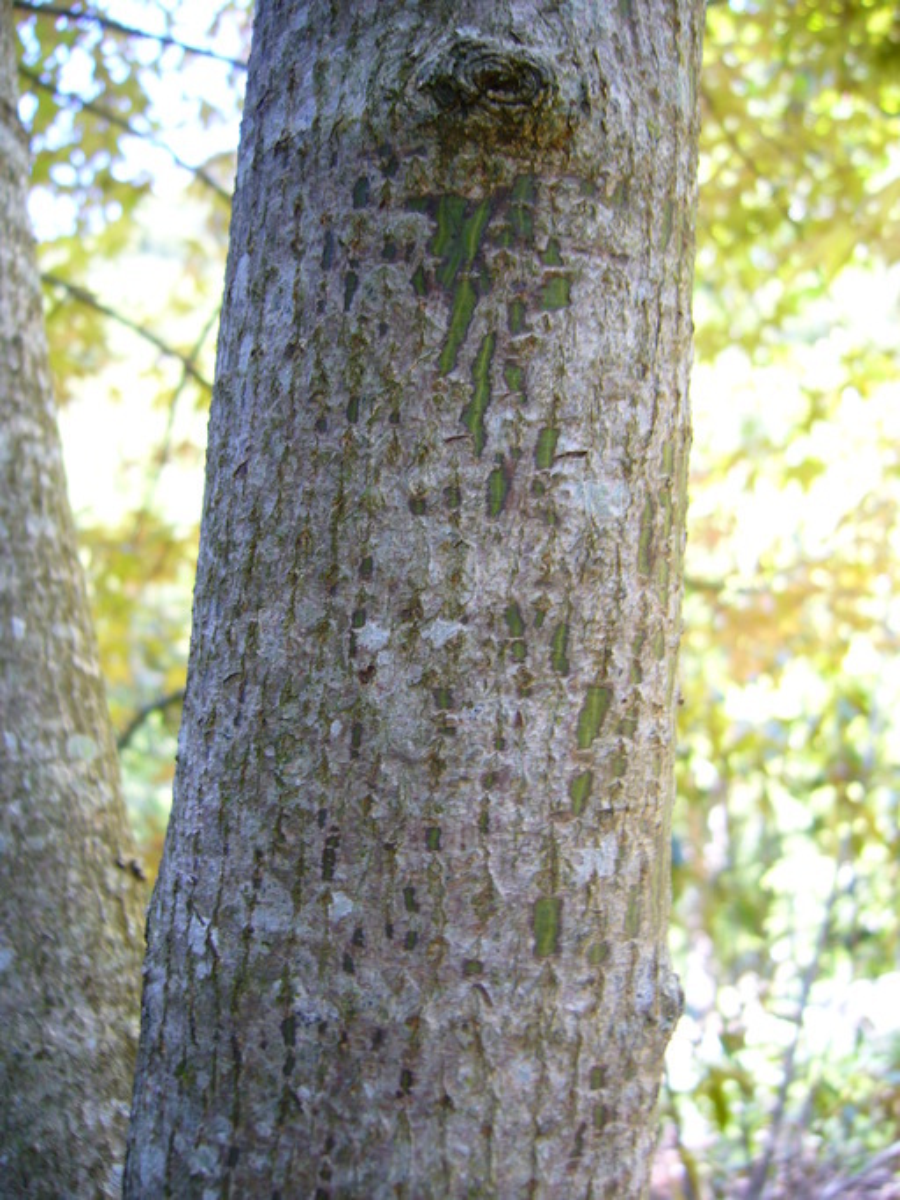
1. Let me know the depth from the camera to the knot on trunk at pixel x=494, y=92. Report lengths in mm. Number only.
516
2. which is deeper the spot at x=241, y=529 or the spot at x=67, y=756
spot at x=67, y=756
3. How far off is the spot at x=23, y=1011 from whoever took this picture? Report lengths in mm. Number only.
669
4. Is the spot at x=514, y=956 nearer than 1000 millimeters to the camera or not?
yes
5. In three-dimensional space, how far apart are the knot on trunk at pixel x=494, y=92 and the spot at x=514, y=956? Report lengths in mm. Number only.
309
